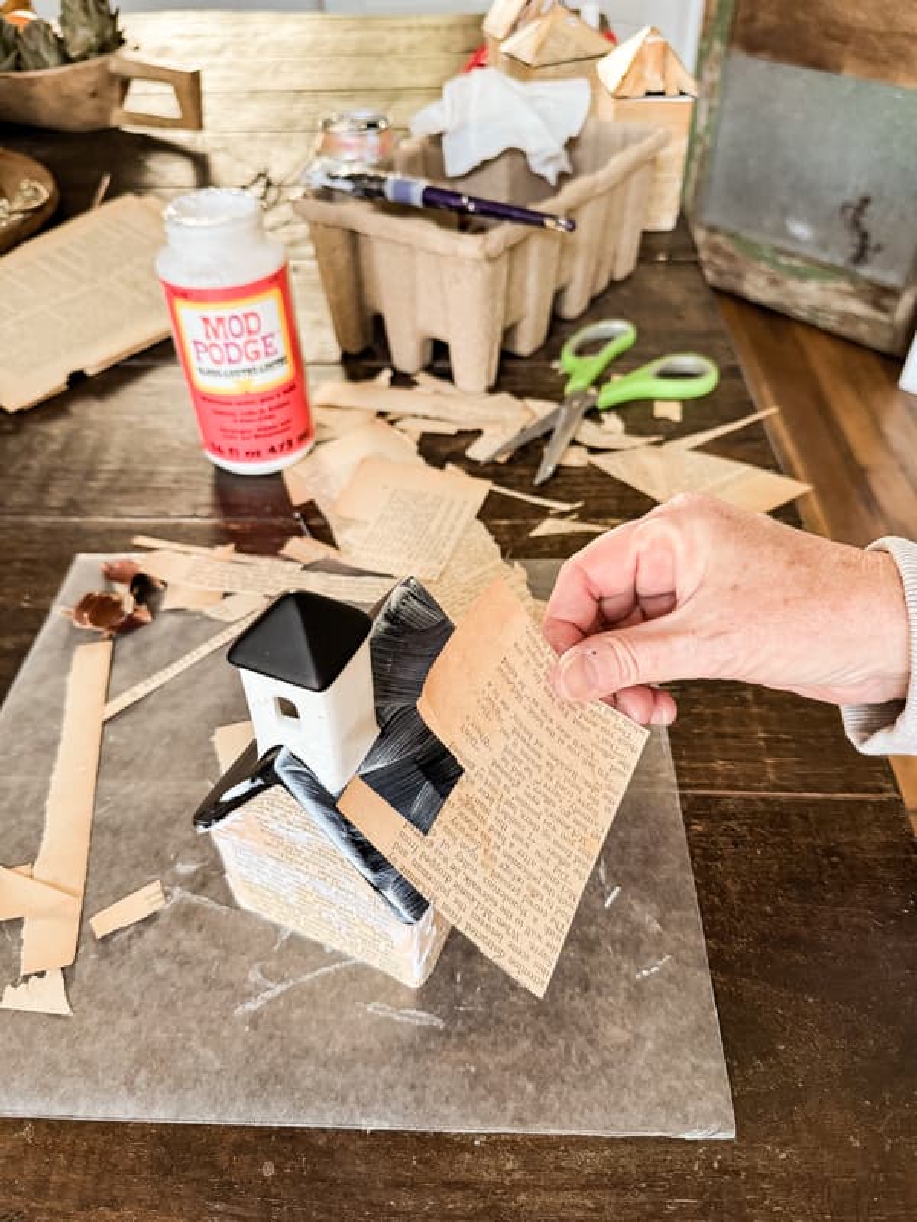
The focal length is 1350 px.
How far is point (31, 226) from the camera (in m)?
1.00
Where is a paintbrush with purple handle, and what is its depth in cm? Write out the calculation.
Position in the image: (427, 196)
Edges: (307, 171), (573, 226)
Size in the image = sqrt((573 - 307)^2 + (226 - 171)^2) = 272 px
Actual size ≈ 16.7 cm
Distance from the camera = focal length * actual size / size in the image = 1350 * 16.7 / 272 = 82.9 cm
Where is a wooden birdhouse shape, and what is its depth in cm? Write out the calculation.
Position in the image: (311, 758)
Edges: (335, 947), (338, 602)
Size in the image = sqrt((338 - 335)^2 + (947 - 602)^2) = 345 px
Actual size ≈ 13.4 cm
Distance from the camera = focal length * actual size / size in the image = 1350 * 13.4 / 345 = 52.4 cm
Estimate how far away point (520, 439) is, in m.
0.83
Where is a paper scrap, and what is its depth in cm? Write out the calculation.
Position in the image: (509, 792)
Edges: (506, 969), (509, 590)
Size in the image = sqrt((509 - 506)^2 + (969 - 590)^2) = 379 px
Actual size ≈ 15.5 cm
Distance from the camera = focal length * actual size / size in the image = 1350 * 15.5 / 379 = 55.2 cm
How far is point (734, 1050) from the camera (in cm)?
56.1
